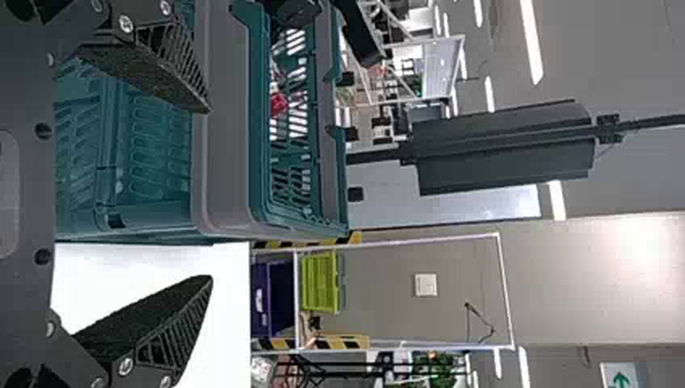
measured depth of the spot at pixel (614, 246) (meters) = 1.94
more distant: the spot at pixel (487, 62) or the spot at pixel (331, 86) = spot at pixel (487, 62)
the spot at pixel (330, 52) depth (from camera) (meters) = 0.59
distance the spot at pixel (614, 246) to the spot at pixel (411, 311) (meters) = 1.20
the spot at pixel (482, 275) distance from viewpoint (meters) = 2.07
